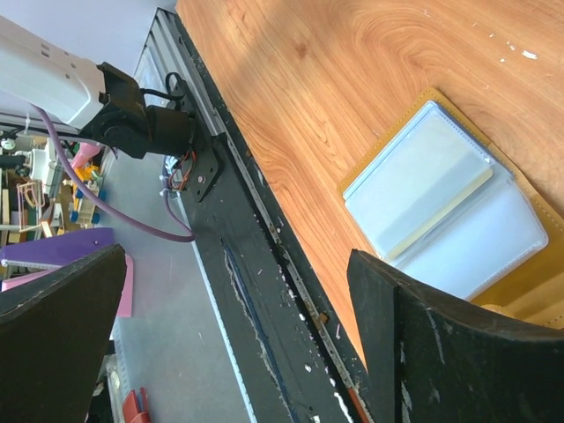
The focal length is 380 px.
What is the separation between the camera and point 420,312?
87 mm

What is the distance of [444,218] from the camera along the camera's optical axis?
0.24 meters

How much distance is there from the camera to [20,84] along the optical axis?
1.133 ft

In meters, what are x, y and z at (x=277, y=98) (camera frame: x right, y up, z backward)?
(-0.006, 0.117, -0.391)

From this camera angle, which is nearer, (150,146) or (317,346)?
(317,346)

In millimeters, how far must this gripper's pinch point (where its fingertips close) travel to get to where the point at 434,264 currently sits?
139

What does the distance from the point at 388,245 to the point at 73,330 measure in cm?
21.1

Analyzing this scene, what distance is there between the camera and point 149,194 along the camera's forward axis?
64.0cm

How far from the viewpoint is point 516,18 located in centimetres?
22.7

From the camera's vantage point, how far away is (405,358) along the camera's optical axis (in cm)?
9.5

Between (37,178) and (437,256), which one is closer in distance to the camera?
(437,256)

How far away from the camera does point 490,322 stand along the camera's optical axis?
0.08 m

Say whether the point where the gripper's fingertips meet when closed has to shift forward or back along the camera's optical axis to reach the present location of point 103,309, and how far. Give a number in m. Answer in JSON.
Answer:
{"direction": "back", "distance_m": 0.026}

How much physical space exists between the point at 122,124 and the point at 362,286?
37.7cm

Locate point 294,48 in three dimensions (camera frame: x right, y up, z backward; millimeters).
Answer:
(12, 162, -375)

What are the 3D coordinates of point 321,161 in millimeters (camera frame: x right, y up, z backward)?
(34, 44, -337)

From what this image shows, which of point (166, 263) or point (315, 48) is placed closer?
point (315, 48)

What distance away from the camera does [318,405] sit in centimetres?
32.2

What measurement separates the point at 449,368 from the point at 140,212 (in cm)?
65.7

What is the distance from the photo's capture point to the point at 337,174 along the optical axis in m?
0.32

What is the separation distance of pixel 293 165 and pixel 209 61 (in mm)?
243

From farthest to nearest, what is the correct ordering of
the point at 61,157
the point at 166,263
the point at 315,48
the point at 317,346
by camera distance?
the point at 166,263, the point at 61,157, the point at 315,48, the point at 317,346

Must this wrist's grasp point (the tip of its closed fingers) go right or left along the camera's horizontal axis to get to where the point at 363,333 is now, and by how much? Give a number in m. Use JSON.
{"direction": "right", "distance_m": 0.046}

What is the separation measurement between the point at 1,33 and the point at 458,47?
380 millimetres

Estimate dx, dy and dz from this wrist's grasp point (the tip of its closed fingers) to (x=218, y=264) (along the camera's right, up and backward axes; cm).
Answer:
(-5.7, -4.6, -29.9)

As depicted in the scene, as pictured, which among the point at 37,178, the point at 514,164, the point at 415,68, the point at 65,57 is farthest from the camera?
the point at 37,178

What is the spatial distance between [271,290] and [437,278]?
0.19 meters
